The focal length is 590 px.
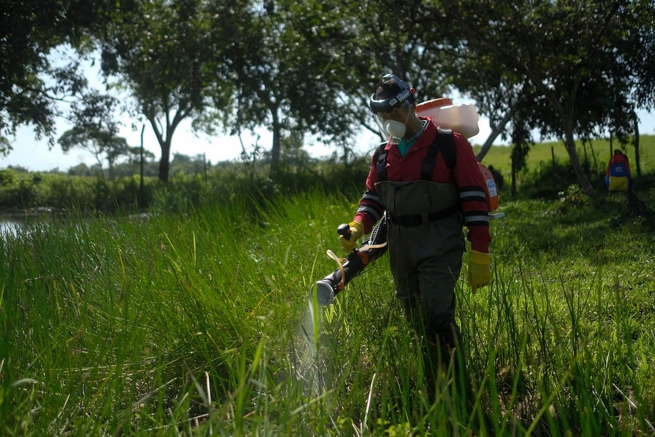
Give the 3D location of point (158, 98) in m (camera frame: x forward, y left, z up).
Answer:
(24.56, 7.03, 5.00)

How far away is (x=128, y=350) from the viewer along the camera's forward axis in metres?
2.50

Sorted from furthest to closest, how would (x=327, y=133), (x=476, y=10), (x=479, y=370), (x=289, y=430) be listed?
1. (x=327, y=133)
2. (x=476, y=10)
3. (x=479, y=370)
4. (x=289, y=430)

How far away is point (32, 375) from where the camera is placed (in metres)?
2.32

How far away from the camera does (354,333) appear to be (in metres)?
2.99

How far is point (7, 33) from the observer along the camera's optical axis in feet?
41.2

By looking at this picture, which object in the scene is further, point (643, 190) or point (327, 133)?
point (327, 133)

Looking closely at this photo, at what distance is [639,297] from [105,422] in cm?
369

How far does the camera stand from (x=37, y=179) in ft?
72.4

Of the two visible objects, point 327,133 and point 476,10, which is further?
point 327,133

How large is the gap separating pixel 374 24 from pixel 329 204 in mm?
7610

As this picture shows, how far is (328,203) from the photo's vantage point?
6008 mm

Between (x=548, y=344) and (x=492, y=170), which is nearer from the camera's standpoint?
(x=548, y=344)

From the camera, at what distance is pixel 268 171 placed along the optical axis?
1311 cm

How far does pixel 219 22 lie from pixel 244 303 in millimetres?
14661

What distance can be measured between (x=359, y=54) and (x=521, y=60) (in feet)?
15.6

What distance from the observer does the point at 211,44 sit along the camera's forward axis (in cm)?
1631

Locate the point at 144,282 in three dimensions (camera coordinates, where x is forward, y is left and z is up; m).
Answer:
(3.26, 1.01, -0.36)

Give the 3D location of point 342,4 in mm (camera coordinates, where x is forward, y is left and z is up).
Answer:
(11992, -313, 4361)

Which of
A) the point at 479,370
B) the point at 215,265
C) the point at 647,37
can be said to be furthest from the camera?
the point at 647,37

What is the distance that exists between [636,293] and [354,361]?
2.63 meters

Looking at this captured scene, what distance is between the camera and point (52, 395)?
80.6 inches

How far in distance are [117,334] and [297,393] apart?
3.62 feet
